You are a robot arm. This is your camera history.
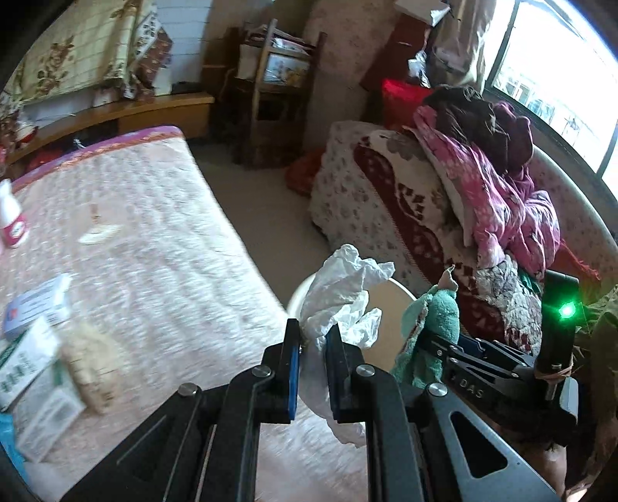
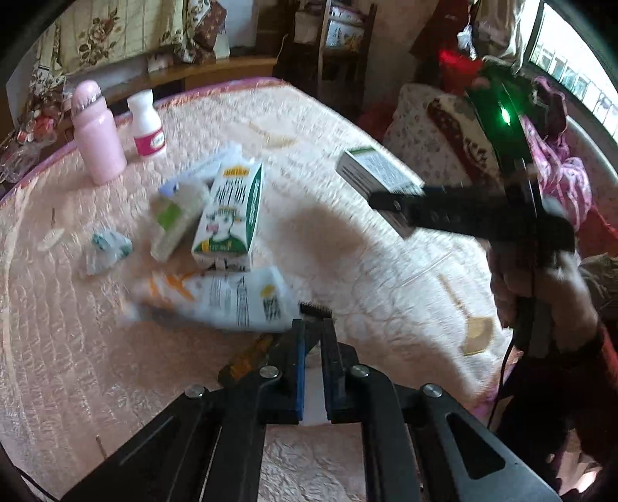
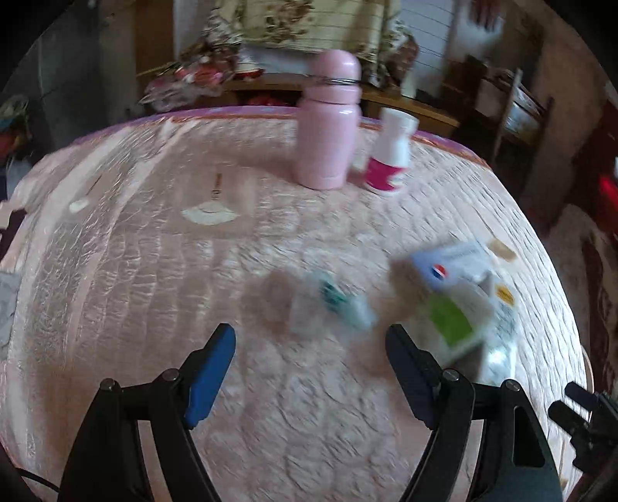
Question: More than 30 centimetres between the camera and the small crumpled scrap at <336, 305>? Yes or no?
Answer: No.

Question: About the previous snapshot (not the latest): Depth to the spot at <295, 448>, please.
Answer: About 13.7 centimetres.

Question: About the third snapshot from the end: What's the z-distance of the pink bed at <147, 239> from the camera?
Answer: About 24.1 centimetres.

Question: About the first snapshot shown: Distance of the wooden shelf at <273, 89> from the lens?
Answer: About 103.2 centimetres.

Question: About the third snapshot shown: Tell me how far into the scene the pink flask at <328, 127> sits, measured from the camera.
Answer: About 21.3 centimetres.

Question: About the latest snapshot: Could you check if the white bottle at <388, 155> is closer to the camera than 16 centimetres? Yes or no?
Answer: No.

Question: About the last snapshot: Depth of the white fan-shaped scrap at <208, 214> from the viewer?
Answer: About 23.6 centimetres.

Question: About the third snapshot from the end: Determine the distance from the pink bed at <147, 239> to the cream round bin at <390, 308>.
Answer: About 42.8 centimetres.

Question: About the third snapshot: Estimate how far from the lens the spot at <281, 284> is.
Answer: About 19.3 centimetres.

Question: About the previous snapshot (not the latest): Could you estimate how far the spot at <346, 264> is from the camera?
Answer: About 22.9 centimetres.

